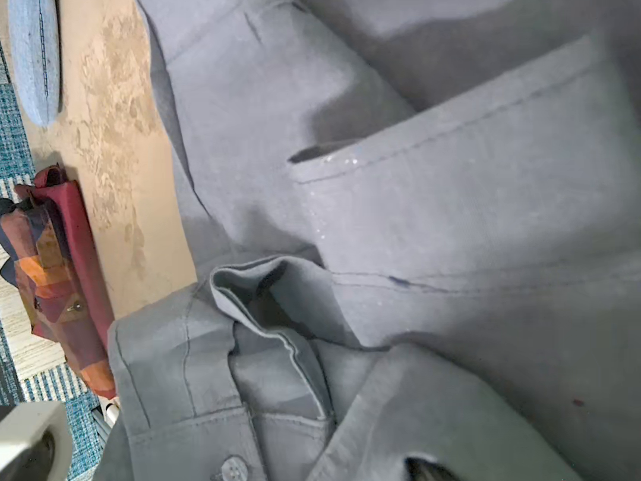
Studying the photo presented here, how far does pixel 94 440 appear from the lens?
0.698 meters

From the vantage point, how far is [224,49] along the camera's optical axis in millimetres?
164

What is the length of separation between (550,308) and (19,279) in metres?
0.570

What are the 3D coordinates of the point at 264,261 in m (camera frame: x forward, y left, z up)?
(0.176, 0.026, -0.009)

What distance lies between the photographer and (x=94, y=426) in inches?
27.45

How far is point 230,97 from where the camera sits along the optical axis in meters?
0.172

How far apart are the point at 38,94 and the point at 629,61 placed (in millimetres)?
433

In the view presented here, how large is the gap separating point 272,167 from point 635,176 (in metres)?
0.108

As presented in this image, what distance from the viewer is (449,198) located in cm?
12.1

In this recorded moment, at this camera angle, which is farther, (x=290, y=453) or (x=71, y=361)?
(x=71, y=361)

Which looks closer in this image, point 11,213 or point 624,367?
point 624,367

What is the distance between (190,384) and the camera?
17.6 cm

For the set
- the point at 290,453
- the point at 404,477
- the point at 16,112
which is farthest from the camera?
the point at 16,112

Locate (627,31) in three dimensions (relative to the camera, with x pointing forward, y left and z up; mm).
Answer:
(108, -65, 43)

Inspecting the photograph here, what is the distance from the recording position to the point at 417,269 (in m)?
0.133

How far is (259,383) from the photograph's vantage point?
0.577ft

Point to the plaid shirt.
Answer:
(60, 274)

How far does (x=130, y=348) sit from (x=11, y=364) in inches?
23.91
